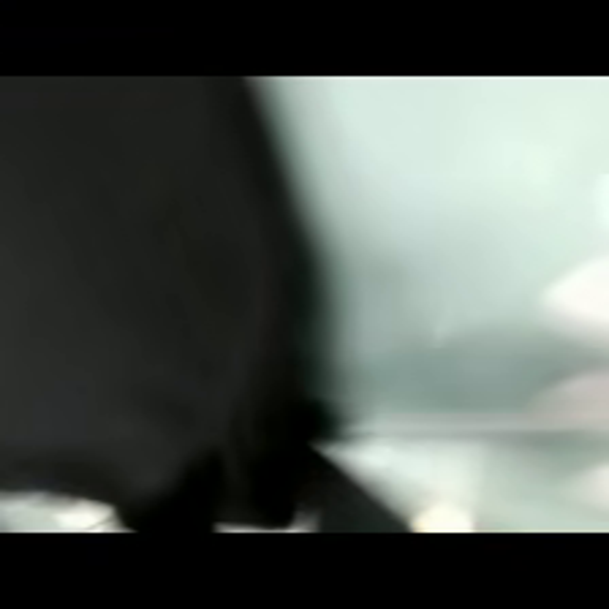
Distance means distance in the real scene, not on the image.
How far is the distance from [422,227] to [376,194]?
12 millimetres

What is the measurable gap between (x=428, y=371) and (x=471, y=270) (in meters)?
0.033

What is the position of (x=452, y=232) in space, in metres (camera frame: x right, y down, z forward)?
(0.037, -0.021, 0.124)

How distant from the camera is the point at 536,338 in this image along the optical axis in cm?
13.1

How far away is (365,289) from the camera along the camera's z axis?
0.473 ft

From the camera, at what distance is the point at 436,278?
0.443 feet

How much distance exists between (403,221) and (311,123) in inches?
1.08

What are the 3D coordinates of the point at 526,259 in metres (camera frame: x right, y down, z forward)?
(0.050, -0.015, 0.119)

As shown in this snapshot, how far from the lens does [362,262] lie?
14.0cm

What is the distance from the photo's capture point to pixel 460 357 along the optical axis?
14.5 cm

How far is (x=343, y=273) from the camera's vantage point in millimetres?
145

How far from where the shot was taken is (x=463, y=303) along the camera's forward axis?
5.32 inches

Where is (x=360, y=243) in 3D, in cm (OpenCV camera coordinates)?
(2.1, -2.1, 13.7)

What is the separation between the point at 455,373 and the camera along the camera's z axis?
14.8 cm

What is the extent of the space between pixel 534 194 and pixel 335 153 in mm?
39

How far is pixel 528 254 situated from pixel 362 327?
0.148 feet

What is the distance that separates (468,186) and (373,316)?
0.042 metres

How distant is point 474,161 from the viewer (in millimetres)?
113
